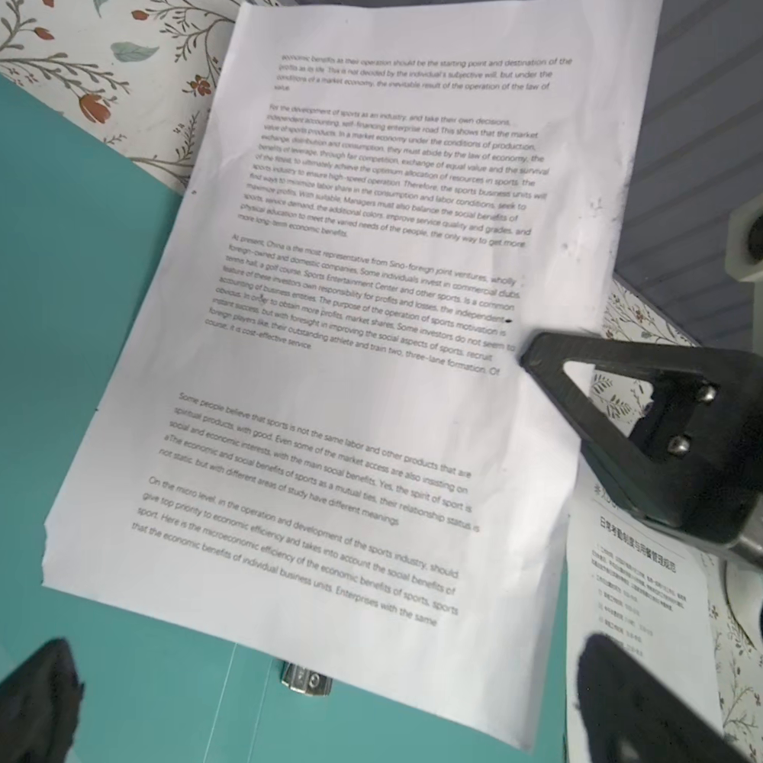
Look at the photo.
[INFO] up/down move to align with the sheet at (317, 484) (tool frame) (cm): down: 5
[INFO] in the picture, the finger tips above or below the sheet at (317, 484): below
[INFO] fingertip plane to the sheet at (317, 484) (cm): 12
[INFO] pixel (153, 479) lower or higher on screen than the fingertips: higher
